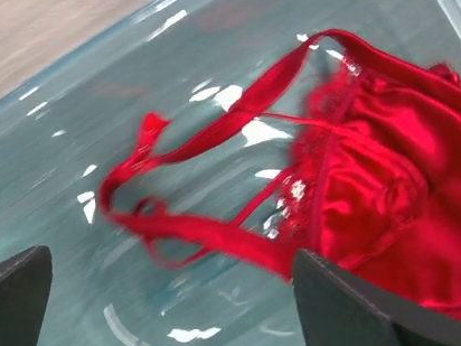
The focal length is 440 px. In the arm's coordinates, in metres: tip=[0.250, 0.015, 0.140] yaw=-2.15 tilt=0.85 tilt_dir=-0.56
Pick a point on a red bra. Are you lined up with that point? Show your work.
Red bra: at (405, 185)
Where the gripper would land, going straight down: (176, 233)
Error right in the image ≈ 0.133 m
Error up in the image ≈ 0.030 m
Image right, in the arm's axes = (cos(yaw), sin(yaw)) = (cos(-2.15), sin(-2.15)) = (-0.547, -0.837)
Image up, in the arm's axes = (-sin(yaw), cos(yaw)) = (0.837, -0.547)
Move = error right * image right + error up * image up = 0.133 * (-0.547, -0.837) + 0.030 * (0.837, -0.547) = (-0.048, -0.128) m
Goal = tip + move = (0.250, 0.015) + (-0.048, -0.128) = (0.202, -0.113) m
Length of the move = sqrt((-0.048)^2 + (-0.128)^2) = 0.137 m
Lined up (within 0.02 m)? 0.137 >= 0.02, so no
